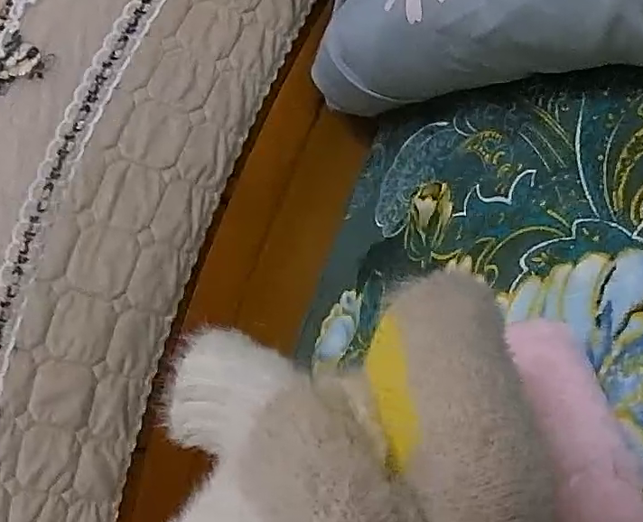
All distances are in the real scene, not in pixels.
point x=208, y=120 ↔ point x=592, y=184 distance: 374 millimetres
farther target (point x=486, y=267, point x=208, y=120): point x=208, y=120
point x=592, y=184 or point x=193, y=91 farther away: point x=193, y=91
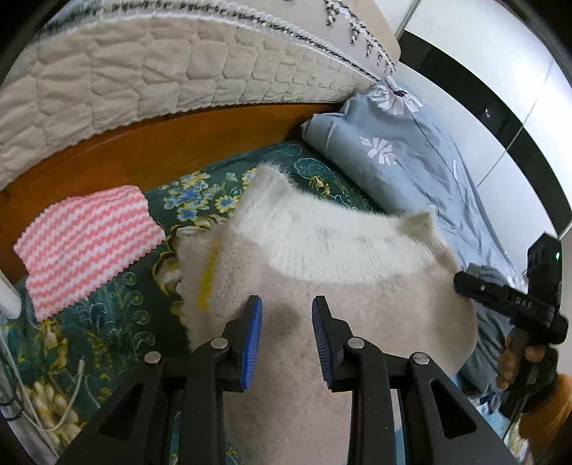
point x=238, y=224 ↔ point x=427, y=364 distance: 131 millimetres
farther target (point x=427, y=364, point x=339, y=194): point x=339, y=194
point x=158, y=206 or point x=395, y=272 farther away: point x=158, y=206
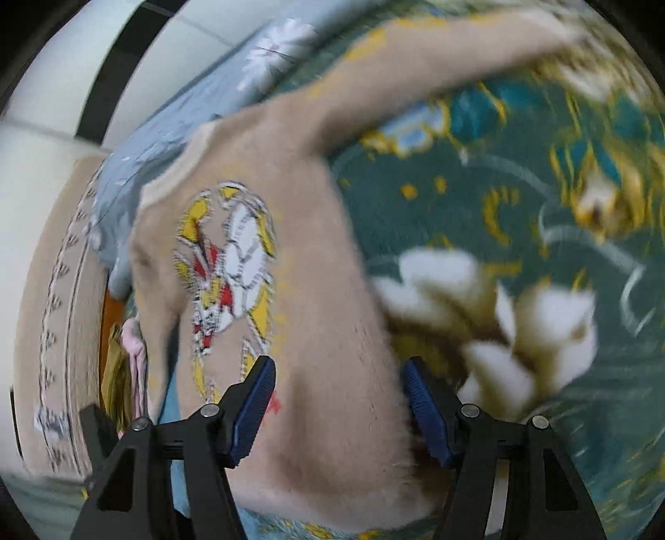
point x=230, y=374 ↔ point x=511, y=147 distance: 258 millimetres
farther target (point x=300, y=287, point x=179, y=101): point x=179, y=101
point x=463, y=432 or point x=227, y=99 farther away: point x=227, y=99
